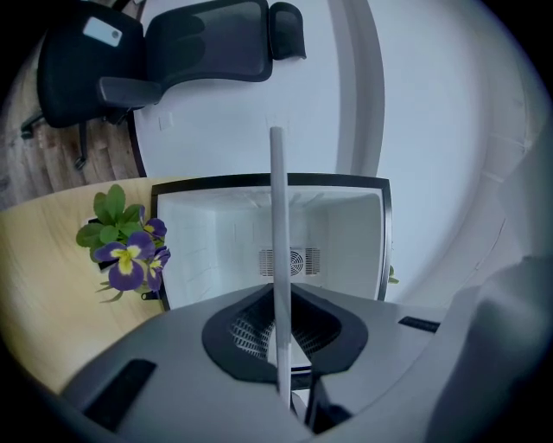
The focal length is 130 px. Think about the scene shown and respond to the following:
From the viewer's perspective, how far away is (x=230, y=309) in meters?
0.066

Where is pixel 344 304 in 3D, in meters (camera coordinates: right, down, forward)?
(0.041, 0.051, 0.066)

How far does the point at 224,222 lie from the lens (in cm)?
39.3

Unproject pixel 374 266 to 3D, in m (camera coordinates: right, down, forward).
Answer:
(0.185, 0.090, 0.205)

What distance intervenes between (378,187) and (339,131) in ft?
1.742

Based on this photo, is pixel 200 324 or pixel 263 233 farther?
pixel 263 233

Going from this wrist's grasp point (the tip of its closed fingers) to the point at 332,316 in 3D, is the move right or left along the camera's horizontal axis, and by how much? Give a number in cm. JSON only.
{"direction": "right", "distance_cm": 2.2}

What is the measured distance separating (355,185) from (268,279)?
36.0 cm

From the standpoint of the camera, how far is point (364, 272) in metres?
0.231

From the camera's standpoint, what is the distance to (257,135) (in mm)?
550

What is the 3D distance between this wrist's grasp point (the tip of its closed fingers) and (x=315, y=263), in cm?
32.5

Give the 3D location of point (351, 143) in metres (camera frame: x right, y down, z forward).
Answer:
(0.388, -0.399, 0.569)

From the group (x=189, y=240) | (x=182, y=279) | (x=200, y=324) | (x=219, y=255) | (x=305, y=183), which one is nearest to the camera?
(x=200, y=324)

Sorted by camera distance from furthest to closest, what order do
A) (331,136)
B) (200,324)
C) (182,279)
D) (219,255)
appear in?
(331,136) → (219,255) → (182,279) → (200,324)

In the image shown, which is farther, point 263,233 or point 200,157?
point 200,157

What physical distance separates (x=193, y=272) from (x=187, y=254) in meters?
0.050

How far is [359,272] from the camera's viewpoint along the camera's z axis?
0.812 feet

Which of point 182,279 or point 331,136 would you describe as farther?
point 331,136

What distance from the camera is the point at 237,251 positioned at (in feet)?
1.295

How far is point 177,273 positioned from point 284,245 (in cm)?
27.3

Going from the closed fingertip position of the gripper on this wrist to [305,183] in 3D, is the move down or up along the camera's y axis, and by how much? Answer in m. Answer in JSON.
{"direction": "up", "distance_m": 0.109}

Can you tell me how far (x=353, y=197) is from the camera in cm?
23.0

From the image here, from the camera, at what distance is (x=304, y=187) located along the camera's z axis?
196 mm

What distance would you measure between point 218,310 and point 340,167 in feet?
2.495

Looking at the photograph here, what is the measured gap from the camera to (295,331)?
0.084 m

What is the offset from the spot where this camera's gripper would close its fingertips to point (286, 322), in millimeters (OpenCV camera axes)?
(-1, 16, -35)

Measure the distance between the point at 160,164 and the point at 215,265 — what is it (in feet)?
2.209
